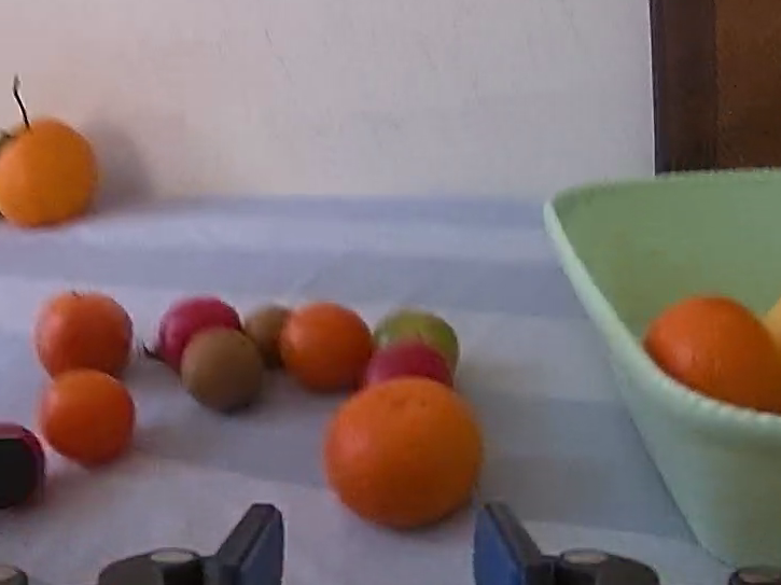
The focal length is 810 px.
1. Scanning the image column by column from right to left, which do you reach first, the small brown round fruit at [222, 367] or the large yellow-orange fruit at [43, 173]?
the small brown round fruit
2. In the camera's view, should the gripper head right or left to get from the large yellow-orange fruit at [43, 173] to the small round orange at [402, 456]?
right
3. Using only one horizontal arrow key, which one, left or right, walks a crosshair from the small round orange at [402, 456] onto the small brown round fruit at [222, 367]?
left
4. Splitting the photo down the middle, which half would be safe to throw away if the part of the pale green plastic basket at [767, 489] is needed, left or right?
left
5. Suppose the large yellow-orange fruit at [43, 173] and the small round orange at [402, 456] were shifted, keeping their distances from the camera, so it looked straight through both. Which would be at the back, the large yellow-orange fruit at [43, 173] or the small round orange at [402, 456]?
the large yellow-orange fruit
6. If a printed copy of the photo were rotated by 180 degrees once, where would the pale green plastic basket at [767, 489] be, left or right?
left
